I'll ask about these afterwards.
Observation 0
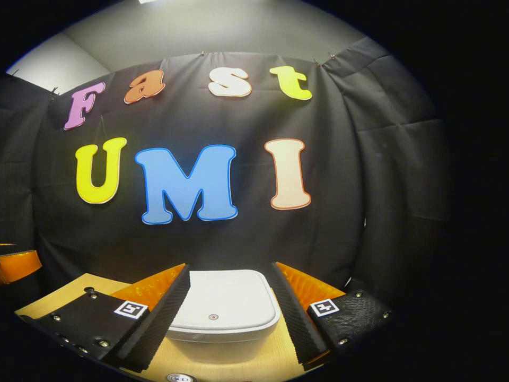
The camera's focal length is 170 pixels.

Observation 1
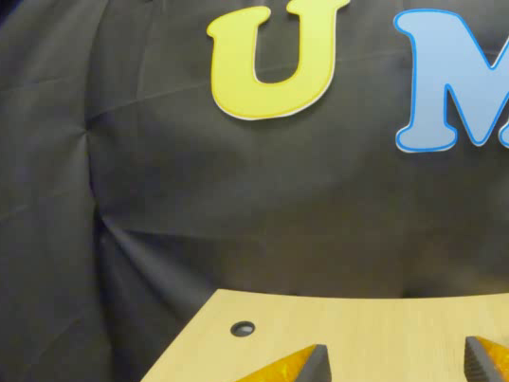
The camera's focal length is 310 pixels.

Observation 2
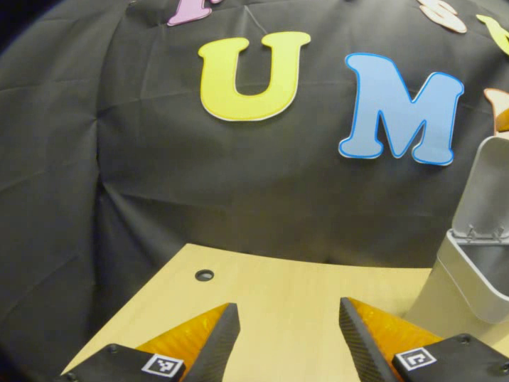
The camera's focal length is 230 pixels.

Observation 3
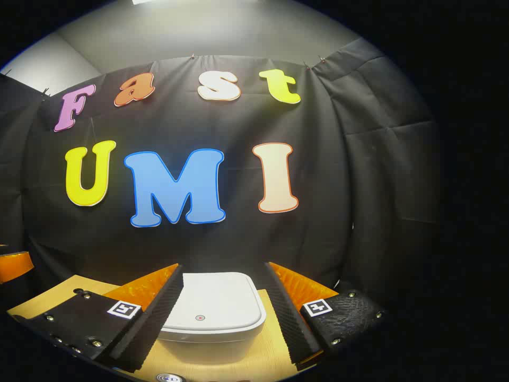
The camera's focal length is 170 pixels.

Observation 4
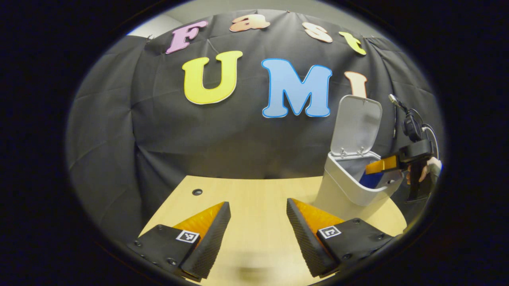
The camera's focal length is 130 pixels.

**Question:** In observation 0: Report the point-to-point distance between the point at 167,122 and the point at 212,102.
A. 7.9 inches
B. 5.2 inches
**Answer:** A

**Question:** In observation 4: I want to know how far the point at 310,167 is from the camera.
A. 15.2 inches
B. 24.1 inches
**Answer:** B

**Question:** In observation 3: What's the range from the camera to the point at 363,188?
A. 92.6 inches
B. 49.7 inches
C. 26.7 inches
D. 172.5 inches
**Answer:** C

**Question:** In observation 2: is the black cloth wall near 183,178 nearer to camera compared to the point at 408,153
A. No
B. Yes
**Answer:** A

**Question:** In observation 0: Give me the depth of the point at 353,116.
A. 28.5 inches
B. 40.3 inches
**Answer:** A

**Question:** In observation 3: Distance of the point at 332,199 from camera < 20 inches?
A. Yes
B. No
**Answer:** B

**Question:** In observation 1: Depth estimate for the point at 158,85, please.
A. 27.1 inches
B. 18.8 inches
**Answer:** A

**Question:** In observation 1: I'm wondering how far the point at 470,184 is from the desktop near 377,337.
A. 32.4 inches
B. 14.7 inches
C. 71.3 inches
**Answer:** B

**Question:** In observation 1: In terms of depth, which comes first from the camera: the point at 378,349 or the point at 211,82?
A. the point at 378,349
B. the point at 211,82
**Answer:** A

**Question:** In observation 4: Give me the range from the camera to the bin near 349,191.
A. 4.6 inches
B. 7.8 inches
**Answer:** B

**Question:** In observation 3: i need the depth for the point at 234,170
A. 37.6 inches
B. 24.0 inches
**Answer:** B

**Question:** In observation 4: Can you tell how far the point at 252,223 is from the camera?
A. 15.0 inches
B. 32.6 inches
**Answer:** A

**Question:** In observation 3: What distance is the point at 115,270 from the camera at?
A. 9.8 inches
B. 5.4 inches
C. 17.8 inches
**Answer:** C

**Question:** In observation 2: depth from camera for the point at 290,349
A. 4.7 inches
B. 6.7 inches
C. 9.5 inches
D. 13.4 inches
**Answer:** D

